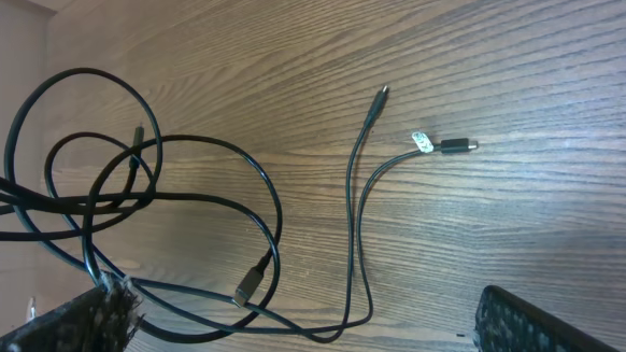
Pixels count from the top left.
Question: What's the distance to the point at 564,160 from the camera position (cm)? No need to be exact. Say it as you would aloud.
Answer: Twenty-five centimetres.

Question: From where the camera stands, is the point at 494,9 or the point at 258,321 closer?
Answer: The point at 494,9.

Question: If you measured from the camera, would the point at 258,125 or the point at 458,157 be closer?
Answer: The point at 458,157.

Question: Tell me how far into the scene the point at 385,347 sits, measured from the camera. Give it in cm. No need to be exact. Say it as you would aloud.
Answer: Thirty-two centimetres.

Question: What depth would a depth sensor at the camera report for the point at 364,70 (cm)? No need to be exact. Say it as you would aloud.
Answer: Thirty-five centimetres.

